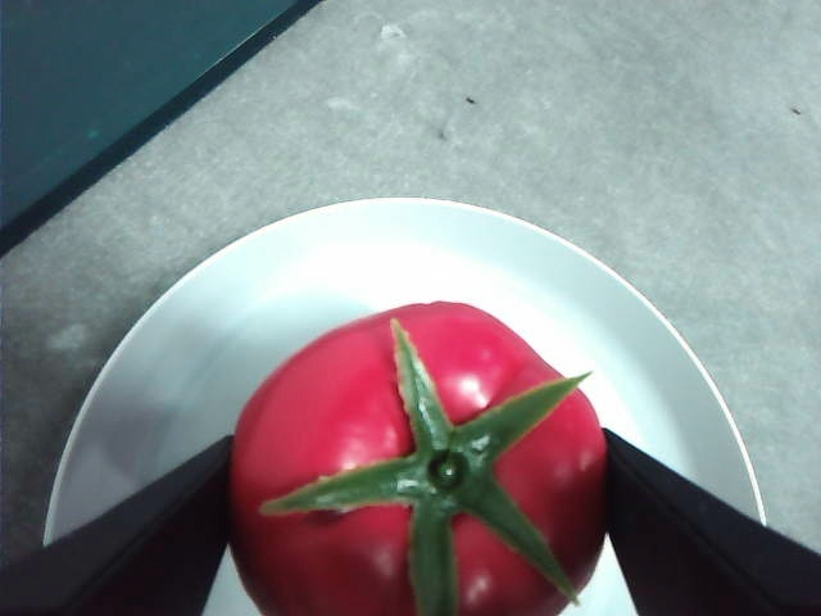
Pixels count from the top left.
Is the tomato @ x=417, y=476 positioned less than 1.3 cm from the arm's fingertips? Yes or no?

no

